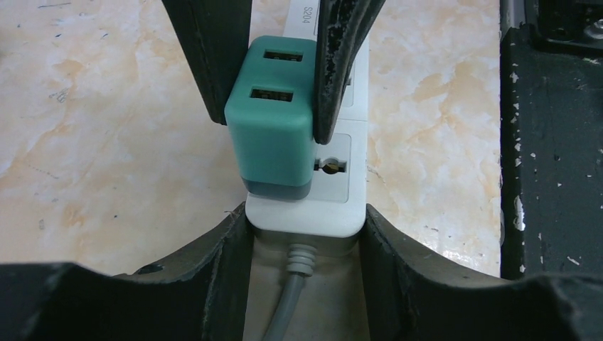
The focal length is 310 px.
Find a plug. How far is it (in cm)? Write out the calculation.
Pixel: (273, 136)
Edges: (225, 117), (313, 117)
Span in pixels = 313 − 225 = 88 px
Physical span ≈ 2.5 cm
Depth = focal length × physical span ÷ span in pixels = 310 × 2.5 ÷ 88 = 8.8 cm
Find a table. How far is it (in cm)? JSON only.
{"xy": [106, 142], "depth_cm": 17.6}
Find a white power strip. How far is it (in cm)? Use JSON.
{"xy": [335, 206], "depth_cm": 12.2}
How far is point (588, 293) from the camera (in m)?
0.033
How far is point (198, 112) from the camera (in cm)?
18.5
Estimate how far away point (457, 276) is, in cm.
6.5
